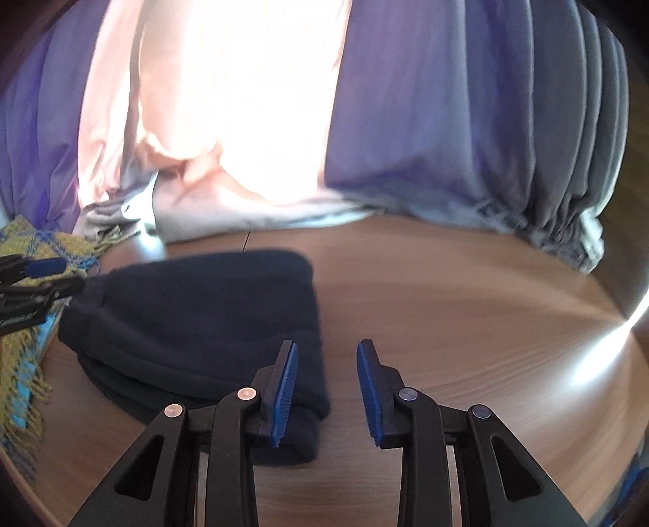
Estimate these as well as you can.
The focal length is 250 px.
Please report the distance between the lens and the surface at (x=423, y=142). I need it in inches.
Somewhere near 13.4 in.
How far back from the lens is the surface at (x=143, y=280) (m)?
Somewhere near 0.201 m.
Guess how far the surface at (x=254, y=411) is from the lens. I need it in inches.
Close to 2.7 in.
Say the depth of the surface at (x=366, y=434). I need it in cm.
18.4 cm, roughly.
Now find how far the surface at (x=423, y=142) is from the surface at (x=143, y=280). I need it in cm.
~43.0 cm
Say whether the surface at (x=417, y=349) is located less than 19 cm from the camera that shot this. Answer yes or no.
no
